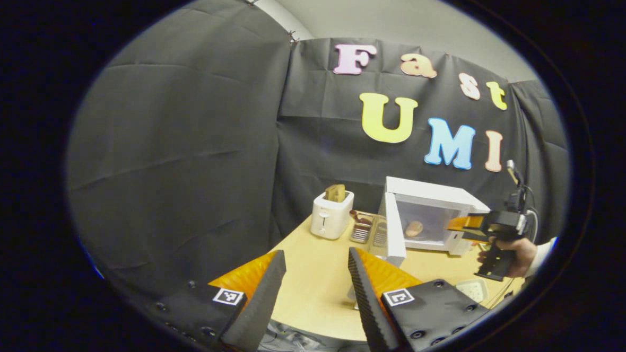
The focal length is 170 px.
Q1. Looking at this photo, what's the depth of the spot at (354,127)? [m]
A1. The spot at (354,127) sits about 0.944 meters away.

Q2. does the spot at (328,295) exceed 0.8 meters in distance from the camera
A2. Nope.

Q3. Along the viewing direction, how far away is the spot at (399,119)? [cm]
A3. Somewhere near 87.7 centimeters.

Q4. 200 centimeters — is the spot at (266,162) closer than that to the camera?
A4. Yep.

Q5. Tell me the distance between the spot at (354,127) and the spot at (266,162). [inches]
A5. My estimate is 22.5 inches.

